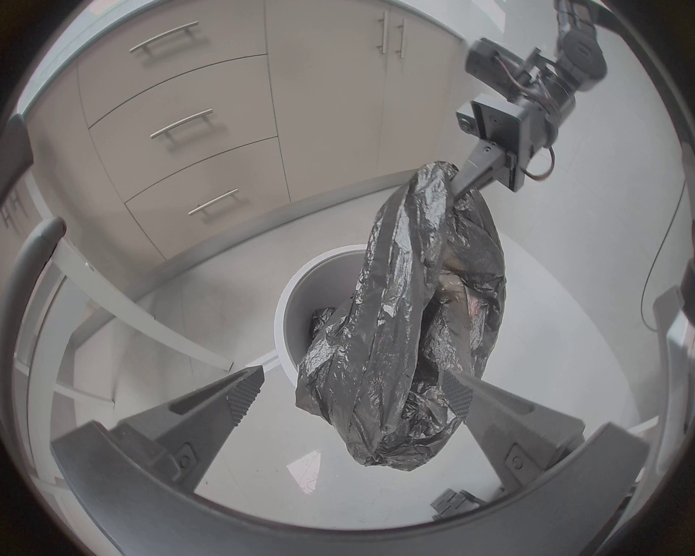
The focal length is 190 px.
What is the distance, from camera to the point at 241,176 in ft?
1.457

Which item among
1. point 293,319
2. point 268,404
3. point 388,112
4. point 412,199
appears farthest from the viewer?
point 388,112

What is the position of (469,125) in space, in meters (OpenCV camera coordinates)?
(0.132, -0.165, 0.144)

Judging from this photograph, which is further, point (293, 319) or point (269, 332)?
point (269, 332)

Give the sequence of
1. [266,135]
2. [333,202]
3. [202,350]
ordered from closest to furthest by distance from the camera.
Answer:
[202,350] → [266,135] → [333,202]

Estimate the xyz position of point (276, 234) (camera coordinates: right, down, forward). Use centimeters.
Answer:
(-26.8, -16.5, 67.1)

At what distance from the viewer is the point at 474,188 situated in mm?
146

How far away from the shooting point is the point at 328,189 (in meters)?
0.653

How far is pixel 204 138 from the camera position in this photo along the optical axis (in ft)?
1.037

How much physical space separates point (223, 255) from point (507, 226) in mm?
1216

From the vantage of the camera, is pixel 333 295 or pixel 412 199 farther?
pixel 333 295

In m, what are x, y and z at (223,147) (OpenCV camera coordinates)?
(-0.313, -0.332, 0.361)

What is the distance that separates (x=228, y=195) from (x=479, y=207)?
573mm

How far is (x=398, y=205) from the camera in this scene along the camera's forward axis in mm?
135

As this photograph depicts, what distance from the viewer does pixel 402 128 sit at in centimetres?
61.0

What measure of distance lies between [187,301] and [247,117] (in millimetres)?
566

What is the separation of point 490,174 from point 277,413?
0.520 m

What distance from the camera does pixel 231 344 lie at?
419 mm

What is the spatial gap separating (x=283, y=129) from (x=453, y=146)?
793mm

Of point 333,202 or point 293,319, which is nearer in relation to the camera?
point 293,319

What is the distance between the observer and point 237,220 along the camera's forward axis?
1.731ft

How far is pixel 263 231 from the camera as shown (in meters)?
0.675

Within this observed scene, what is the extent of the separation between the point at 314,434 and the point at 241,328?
0.312m
